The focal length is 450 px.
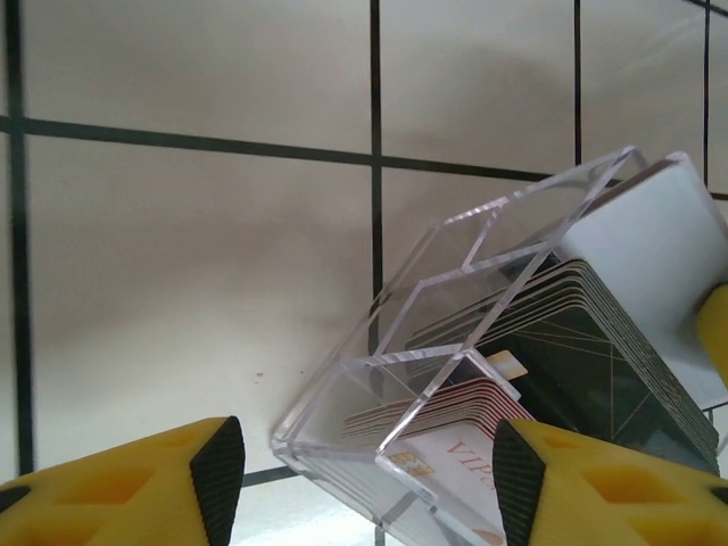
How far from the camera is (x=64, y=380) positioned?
4.49 inches

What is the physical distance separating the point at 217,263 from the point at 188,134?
0.037 m

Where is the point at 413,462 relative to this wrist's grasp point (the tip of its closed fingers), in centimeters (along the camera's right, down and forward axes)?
(1.1, 1.1, 1.6)

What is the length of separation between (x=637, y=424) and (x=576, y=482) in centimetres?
7.0

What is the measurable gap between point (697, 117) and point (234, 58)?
238 millimetres

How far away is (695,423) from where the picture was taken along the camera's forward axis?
12.2cm

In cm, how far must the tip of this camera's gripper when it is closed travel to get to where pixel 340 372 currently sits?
5.0

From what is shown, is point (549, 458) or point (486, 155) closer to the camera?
point (549, 458)

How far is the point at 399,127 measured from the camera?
0.510 ft

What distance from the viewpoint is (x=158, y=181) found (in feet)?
0.403

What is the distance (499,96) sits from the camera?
0.574ft

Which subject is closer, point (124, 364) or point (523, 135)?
point (124, 364)

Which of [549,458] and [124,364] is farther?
[124,364]

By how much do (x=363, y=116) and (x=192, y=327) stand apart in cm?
8.6

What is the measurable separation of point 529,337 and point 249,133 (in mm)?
96

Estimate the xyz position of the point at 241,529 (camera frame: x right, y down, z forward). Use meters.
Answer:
(-0.036, 0.076, 0.134)

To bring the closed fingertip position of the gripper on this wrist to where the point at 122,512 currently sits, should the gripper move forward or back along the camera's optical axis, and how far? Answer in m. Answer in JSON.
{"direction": "back", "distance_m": 0.036}

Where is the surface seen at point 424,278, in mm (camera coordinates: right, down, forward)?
(20, 1, 142)

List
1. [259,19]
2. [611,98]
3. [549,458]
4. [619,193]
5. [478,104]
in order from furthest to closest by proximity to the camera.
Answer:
1. [611,98]
2. [478,104]
3. [259,19]
4. [619,193]
5. [549,458]

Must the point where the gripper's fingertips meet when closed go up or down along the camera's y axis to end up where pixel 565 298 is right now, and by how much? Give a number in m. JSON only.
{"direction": "up", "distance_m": 0.029}

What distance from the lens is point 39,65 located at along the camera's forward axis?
0.362ft

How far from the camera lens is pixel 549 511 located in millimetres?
68

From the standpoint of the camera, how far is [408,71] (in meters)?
0.157

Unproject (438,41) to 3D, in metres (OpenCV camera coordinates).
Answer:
(0.028, -0.085, 0.162)

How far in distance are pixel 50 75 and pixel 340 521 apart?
0.154 metres

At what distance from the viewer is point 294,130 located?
0.139 metres

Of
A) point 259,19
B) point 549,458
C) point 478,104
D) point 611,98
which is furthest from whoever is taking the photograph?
point 611,98
